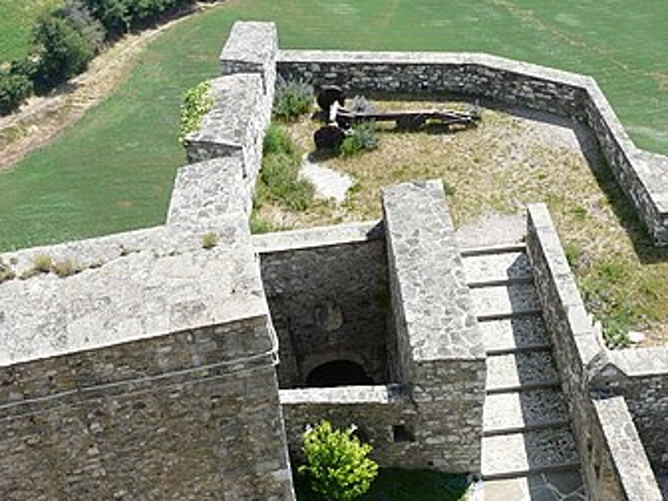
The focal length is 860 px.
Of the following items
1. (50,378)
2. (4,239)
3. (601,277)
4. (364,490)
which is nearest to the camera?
(50,378)

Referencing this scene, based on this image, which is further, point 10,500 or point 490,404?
point 490,404

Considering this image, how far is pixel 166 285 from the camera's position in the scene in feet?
32.4

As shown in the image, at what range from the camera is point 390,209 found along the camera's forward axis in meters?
13.6

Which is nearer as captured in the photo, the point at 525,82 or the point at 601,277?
the point at 601,277

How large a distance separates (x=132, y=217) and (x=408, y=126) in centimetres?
3129

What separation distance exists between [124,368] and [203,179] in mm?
4586

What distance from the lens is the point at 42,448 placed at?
993cm

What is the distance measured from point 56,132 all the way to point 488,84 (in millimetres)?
44190

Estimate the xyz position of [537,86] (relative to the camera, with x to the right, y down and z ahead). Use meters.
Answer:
(4.32, -3.48, 18.14)

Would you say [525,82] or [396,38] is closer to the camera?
[525,82]

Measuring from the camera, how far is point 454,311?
11816mm

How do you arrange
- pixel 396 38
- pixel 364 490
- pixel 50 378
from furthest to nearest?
pixel 396 38 > pixel 364 490 > pixel 50 378

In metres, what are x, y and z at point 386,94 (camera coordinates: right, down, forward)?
(1.17, -3.41, 19.01)

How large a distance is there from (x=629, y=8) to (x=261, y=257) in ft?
211

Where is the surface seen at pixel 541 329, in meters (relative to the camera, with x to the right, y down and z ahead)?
(3.47, 1.31, 14.16)

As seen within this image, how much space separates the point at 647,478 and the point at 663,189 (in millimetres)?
6240

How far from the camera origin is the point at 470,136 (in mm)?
17745

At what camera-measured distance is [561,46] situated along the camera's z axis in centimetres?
6296

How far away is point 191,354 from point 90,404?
4.08 ft

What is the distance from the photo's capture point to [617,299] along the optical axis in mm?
13600

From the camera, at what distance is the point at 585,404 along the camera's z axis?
11908 mm

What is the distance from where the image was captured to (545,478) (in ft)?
41.0
